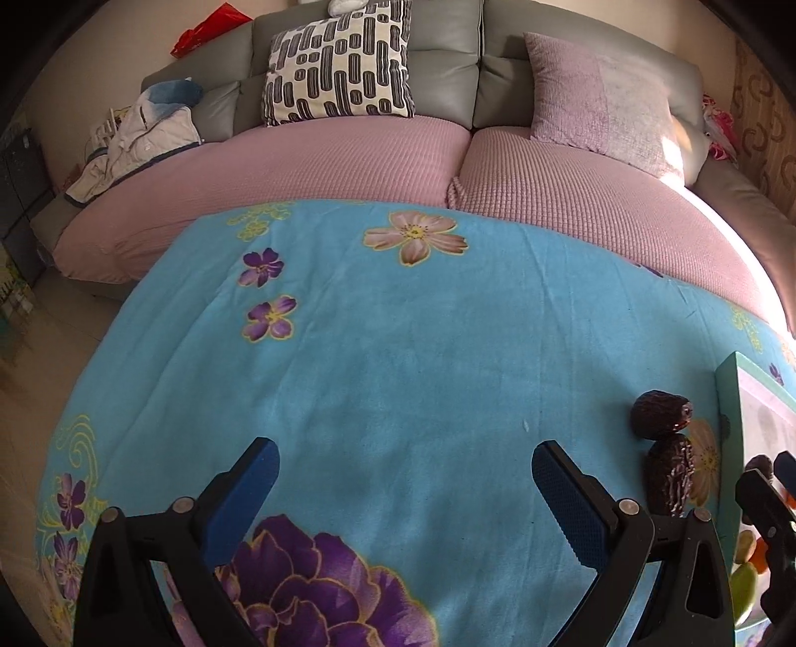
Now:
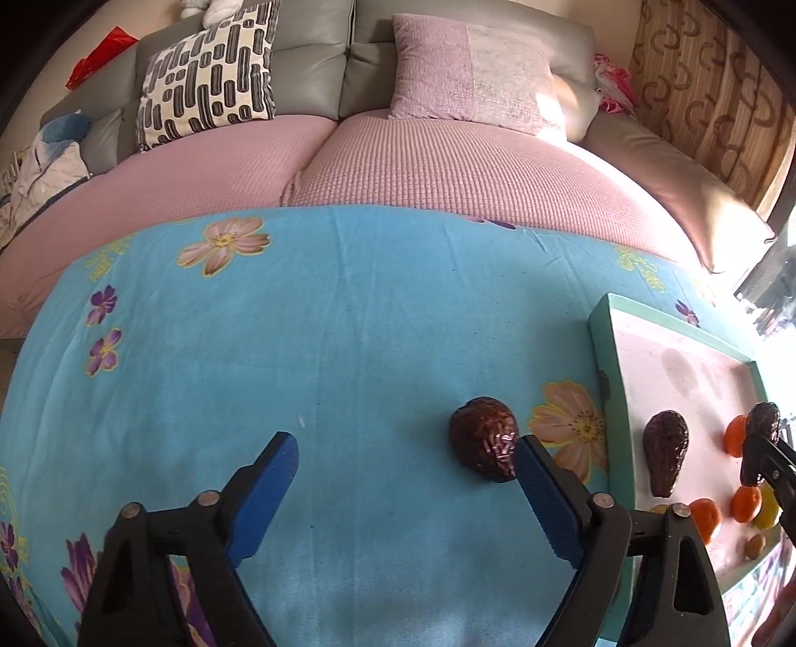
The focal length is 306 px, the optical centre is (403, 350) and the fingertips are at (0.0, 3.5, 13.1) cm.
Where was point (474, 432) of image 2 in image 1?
[660, 455]
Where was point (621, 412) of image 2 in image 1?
[737, 451]
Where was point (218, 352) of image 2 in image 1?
[435, 345]
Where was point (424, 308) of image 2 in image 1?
[612, 340]
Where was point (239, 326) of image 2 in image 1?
[455, 323]
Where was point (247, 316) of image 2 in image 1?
[462, 315]
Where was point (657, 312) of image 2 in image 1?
[762, 372]
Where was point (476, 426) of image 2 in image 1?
[663, 451]
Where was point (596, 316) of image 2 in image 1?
[724, 370]
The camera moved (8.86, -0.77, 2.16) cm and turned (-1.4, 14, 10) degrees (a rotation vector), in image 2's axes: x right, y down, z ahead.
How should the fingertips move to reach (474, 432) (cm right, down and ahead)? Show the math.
Match in image 1: (660, 455)
Lens distortion: too large to triangulate
Depth by eye: about 13.7 cm
Right of the camera: about 3.3 cm
Down from the camera: about 3.8 cm
Offset = (right, down, depth) - fingertips = (3.3, 3.8, 13.7) - (0.0, 3.5, 13.1) = (3.3, 0.3, 0.6) cm
Would closing now pinch that exact spot? maybe
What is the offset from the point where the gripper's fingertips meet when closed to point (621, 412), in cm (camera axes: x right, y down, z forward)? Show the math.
Match in image 1: (737, 451)
Lens distortion: too large to triangulate
Depth by eye: about 14.1 cm
Right of the camera: about 12.6 cm
Down from the camera: about 3.6 cm
Offset = (right, down, depth) - fingertips = (12.6, 3.6, 14.1) - (0.0, 3.5, 13.1) = (12.6, 0.1, 1.0) cm
Would closing now pinch that exact spot? no
